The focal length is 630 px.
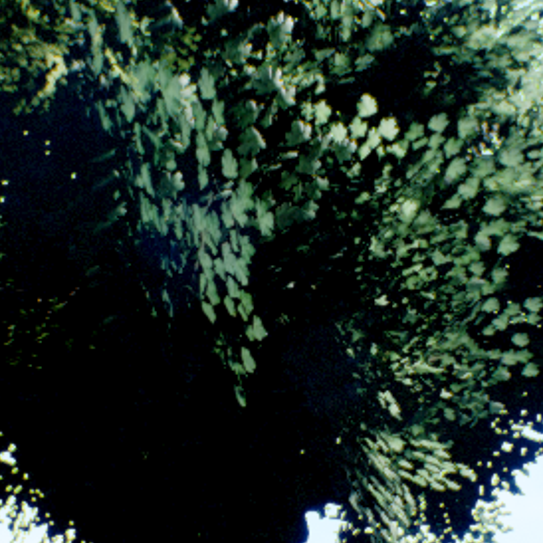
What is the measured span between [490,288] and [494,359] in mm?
1874

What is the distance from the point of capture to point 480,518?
1139 inches

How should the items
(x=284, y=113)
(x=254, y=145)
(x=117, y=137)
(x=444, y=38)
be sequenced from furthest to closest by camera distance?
(x=444, y=38) > (x=284, y=113) > (x=254, y=145) > (x=117, y=137)

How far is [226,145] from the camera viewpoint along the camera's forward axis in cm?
1469

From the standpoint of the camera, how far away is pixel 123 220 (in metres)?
12.4

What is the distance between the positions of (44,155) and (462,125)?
381 inches

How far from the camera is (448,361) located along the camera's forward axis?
52.7ft

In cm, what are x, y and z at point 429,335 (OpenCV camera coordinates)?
(380, 156, 1520)

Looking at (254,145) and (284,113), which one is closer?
(254,145)

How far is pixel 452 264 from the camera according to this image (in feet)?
47.1

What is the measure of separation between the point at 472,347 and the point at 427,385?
4.94 feet

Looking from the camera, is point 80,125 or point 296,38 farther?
point 296,38

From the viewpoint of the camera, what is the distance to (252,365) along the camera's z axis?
444 inches

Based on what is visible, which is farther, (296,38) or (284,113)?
(296,38)

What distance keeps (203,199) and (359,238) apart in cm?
488

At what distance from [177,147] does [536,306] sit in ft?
30.0

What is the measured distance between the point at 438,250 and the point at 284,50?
6.70 m

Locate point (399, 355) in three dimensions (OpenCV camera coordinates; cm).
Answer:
(336, 222, 1650)

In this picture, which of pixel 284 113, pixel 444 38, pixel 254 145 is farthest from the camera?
pixel 444 38

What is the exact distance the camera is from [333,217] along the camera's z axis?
16813 millimetres

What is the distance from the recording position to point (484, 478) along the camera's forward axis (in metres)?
31.0

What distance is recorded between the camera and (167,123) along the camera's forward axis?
37.6ft

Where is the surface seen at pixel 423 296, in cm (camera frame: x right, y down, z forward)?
(370, 62, 1545)
